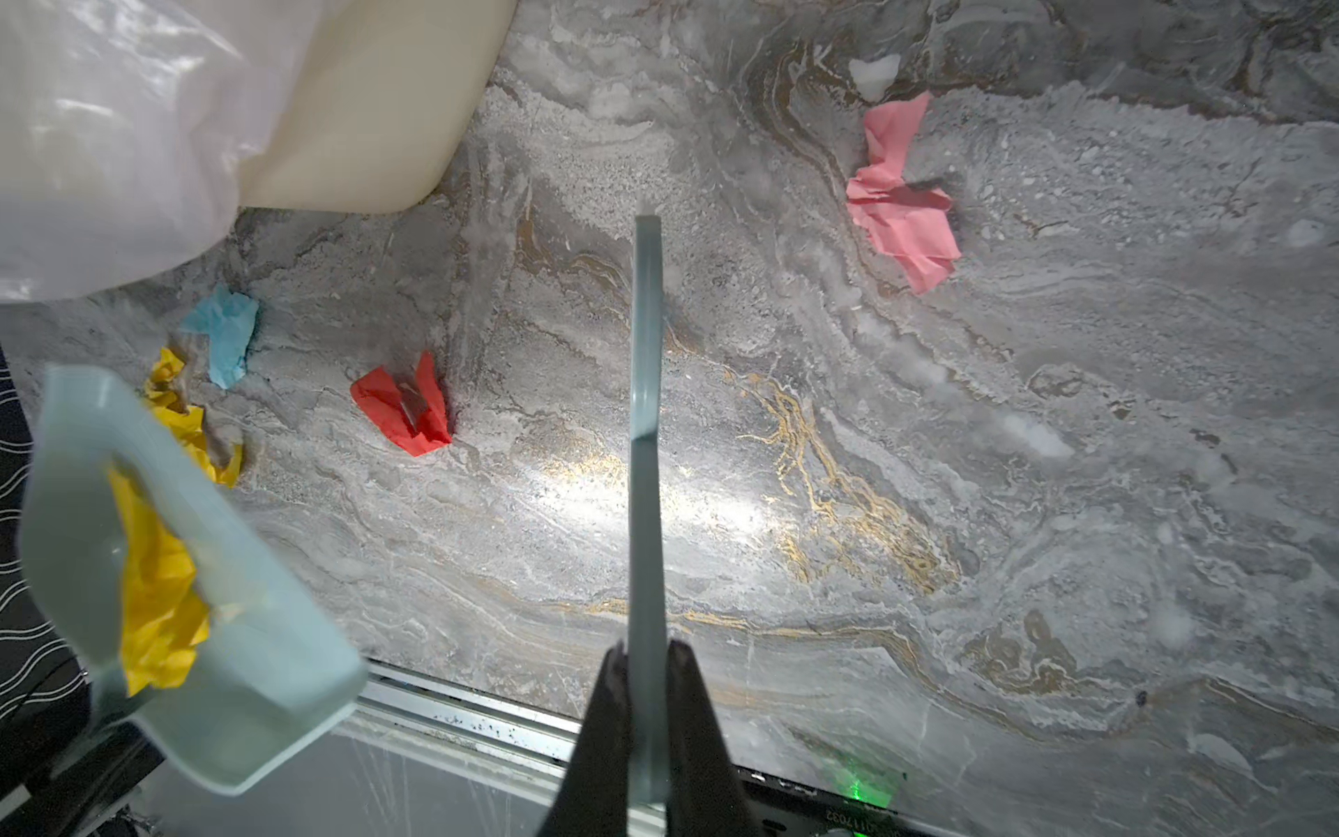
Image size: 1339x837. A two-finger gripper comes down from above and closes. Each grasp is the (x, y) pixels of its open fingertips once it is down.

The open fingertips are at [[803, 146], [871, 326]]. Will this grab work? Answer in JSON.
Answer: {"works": false, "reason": "misses"}

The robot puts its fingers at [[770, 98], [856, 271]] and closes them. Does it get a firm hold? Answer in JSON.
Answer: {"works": false, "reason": "misses"}

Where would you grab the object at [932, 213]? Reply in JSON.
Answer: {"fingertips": [[858, 108], [932, 297]]}

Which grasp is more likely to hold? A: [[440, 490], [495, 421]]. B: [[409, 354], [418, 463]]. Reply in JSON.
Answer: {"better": "B", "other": "misses"}

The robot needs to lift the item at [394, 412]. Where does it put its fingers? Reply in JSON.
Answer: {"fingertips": [[384, 347], [445, 465]]}

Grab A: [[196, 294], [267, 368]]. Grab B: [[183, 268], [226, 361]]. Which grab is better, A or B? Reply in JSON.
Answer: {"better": "A", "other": "finger_hits_object"}

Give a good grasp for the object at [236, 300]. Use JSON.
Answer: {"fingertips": [[211, 283], [253, 379]]}

